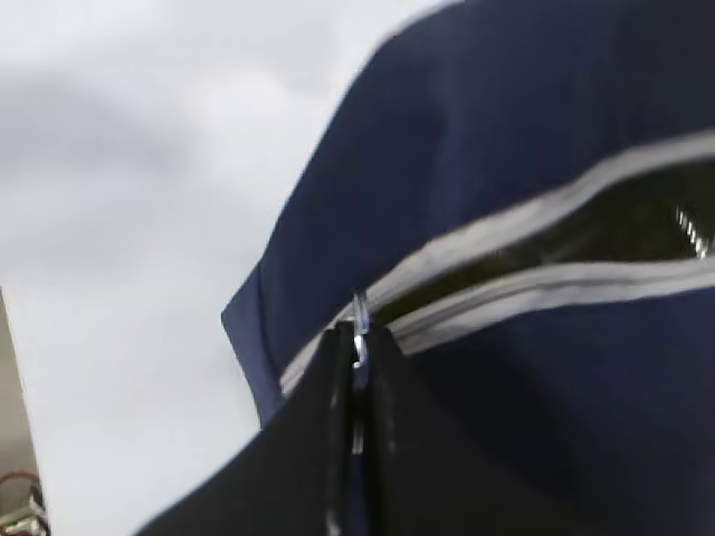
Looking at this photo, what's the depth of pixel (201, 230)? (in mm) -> 336 mm
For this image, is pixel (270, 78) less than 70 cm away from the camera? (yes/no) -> yes
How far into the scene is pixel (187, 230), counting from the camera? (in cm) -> 33.3 cm
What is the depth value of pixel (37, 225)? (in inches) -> 12.1 in
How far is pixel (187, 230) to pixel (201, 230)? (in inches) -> 0.3 in
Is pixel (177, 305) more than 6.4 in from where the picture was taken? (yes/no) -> yes
